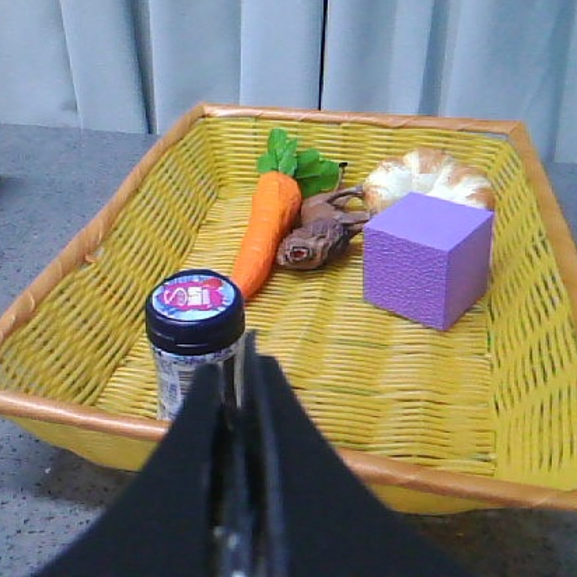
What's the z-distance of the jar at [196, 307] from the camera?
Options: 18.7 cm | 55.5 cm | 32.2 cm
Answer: 32.2 cm
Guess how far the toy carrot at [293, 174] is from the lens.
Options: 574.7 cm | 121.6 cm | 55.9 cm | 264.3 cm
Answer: 55.9 cm
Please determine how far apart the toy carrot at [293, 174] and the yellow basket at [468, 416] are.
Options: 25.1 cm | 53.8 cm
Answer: 25.1 cm
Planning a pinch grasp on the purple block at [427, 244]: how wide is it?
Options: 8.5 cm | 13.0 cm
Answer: 8.5 cm
